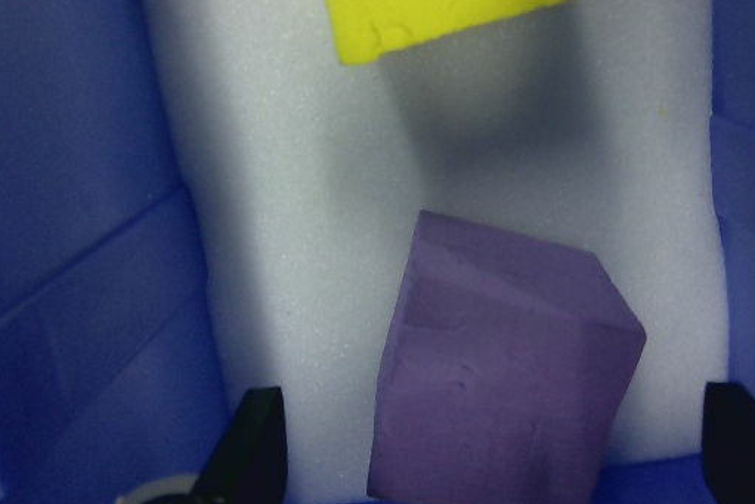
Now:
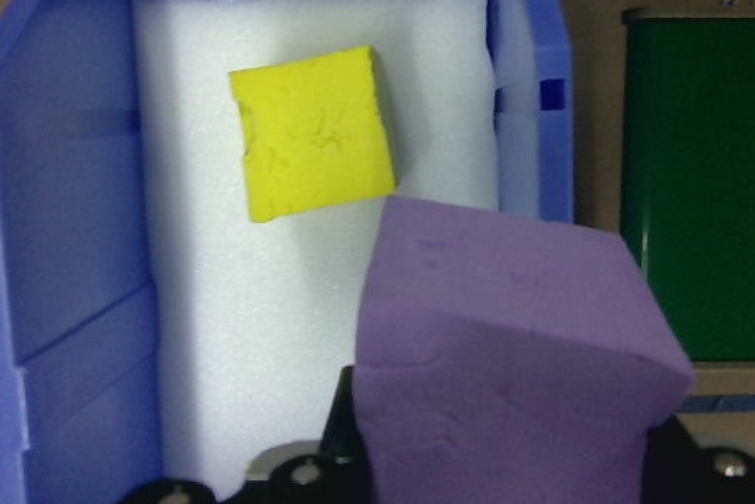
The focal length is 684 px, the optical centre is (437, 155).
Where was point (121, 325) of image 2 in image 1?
[145, 257]
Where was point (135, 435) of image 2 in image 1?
[189, 412]
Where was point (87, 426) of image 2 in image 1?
[110, 420]
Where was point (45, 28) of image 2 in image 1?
out of view
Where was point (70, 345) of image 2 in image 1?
[56, 299]
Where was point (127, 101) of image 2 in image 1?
out of view
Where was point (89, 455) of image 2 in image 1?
[119, 463]
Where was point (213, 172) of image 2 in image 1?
[256, 9]
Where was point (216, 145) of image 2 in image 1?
out of view
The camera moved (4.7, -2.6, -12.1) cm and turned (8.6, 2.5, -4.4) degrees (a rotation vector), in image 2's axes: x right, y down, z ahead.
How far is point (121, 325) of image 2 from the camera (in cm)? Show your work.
Same point in image 1: (145, 257)
Lens distortion: small
With the camera's turn undone = (145, 257) rotated by (-8.6, -2.5, 4.4) degrees = (87, 343)
Disparity in x = 87 - 121 = -34 px
Pixels from centre = 87 - 437 = -350 px
Depth = (focal length × move right - pixels from centre × move ahead) / disparity = (684 × 4.7 - (-350) × (-12.1)) / (-34) = (3214.8 - 4235) / (-34) = -1020.2 / (-34) = 30.0 cm
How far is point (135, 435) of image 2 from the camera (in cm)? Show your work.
Same point in image 1: (189, 412)
Lens distortion: small
With the camera's turn undone = (189, 412) rotated by (-8.6, -2.5, 4.4) degrees = (111, 520)
Disparity in y = 520 - 435 = 85 px
Pixels from centre = 520 - 155 = 365 px
Depth = (focal length × move down - pixels from centre × move ahead) / disparity = (684 × (-2.6) - 365 × (-12.1)) / 85 = (-1778.4 - (-4416.5)) / 85 = 2638.1 / 85 = 31.0 cm
